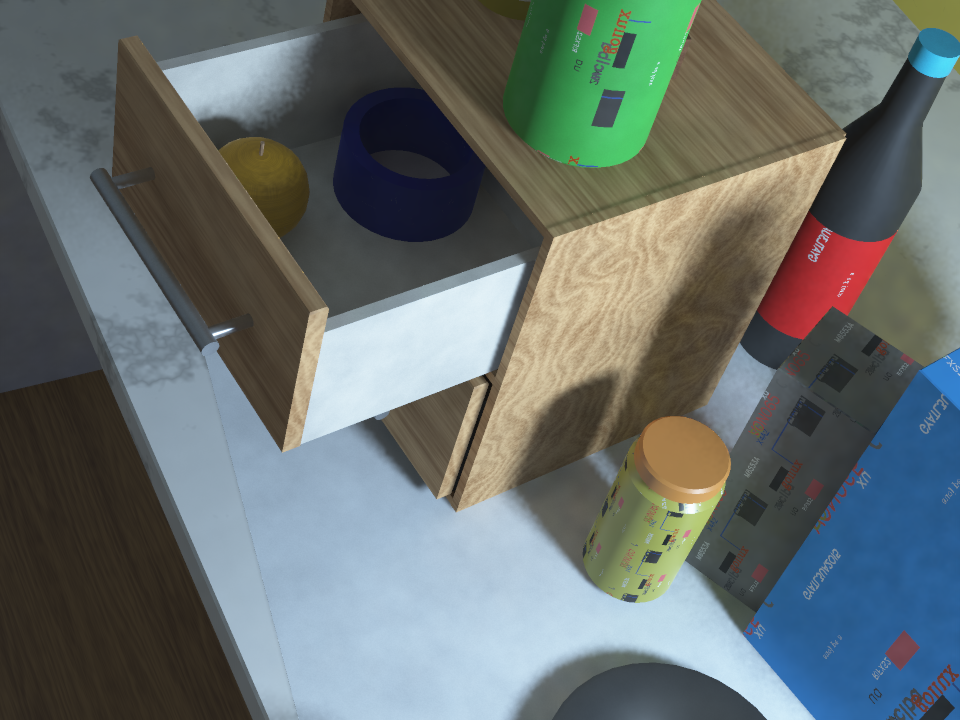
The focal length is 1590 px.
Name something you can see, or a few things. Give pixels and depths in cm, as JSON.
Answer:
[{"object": "box", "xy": [799, 453], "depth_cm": 98.3}]

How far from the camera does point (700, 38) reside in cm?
103.2

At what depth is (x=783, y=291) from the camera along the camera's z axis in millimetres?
1191

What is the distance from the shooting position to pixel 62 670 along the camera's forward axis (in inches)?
67.09

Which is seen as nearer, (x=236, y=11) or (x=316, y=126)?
(x=316, y=126)

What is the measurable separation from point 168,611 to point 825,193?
0.968m

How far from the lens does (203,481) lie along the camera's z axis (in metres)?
1.067

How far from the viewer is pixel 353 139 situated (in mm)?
1025

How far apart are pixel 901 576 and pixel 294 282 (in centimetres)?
39.6

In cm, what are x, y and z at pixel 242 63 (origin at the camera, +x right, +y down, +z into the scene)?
(-14.8, -18.4, 98.7)

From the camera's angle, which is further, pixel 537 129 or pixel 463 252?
pixel 463 252

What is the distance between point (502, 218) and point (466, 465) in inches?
6.66

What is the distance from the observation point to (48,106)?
125.9 cm

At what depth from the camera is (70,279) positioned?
1169mm

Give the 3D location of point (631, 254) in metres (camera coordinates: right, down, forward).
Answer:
(0.091, -0.063, 0.953)

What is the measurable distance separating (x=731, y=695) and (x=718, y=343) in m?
0.250

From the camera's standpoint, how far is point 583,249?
915 mm

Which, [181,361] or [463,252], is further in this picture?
[181,361]
